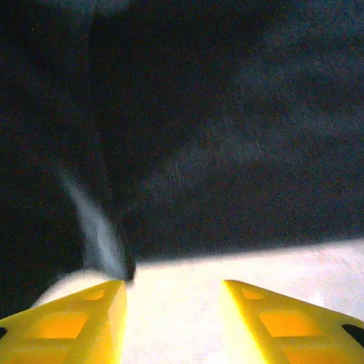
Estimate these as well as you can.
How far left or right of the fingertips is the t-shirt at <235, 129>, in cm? 2.2 to the right
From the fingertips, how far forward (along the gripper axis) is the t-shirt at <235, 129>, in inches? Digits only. 1.2
